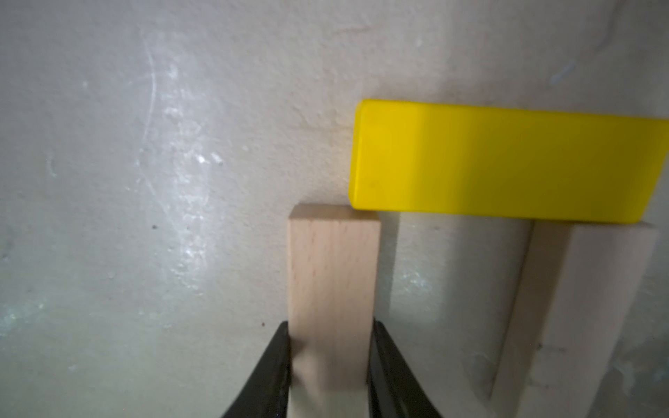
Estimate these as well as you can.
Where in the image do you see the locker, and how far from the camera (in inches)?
I don't see the locker anywhere in the frame.

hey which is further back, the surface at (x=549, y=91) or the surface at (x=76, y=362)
The surface at (x=76, y=362).

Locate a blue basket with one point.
I can't answer that: there isn't a blue basket in the photo.

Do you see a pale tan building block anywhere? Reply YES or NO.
YES.

